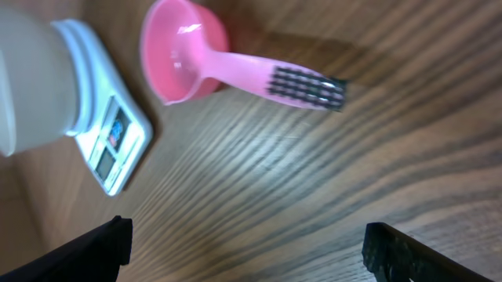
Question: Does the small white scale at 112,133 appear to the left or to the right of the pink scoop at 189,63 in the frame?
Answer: Left

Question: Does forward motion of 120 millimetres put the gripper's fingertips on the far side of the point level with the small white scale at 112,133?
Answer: Nope

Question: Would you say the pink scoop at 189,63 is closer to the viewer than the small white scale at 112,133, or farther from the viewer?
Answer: Closer

